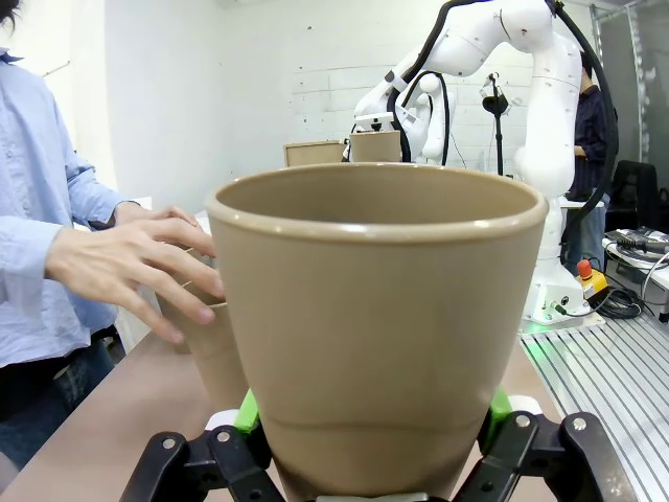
Between the spot at <359, 382> and the spot at <284, 95>, the nearer to the camera turns out to be the spot at <359, 382>.
The tilted cup at <375, 314> appears at a camera distance of 6.1 centimeters.
A straight line from the spot at <359, 382> to the tilted cup at <375, 314> would be 1.6 centimeters long.
The spot at <561, 289> and the spot at <110, 140> are 207.7 centimeters apart.
The real-world distance between the spot at <22, 151> and the spot at <332, 383> is approximately 68.6 centimeters.
The segment joining the spot at <284, 95> and the spot at <595, 306> has a length of 331.3 centimeters.
The spot at <110, 140> appears at a camera distance of 169.7 centimeters.
The estimated depth of the spot at <595, 306> from the camera is 79.4 centimeters.
